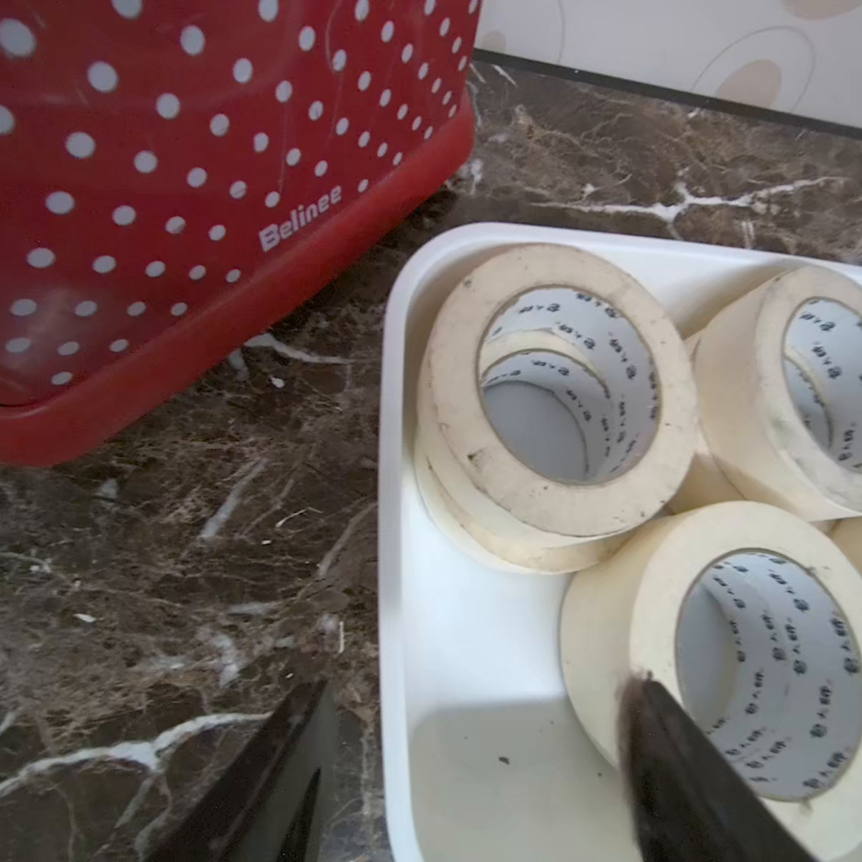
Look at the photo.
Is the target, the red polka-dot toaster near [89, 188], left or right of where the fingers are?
Left!
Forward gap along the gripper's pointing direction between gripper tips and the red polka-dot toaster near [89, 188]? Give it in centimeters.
Roughly 8.1 centimetres ahead of the tips.
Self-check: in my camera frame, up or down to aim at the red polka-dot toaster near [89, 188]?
Up, in the image.
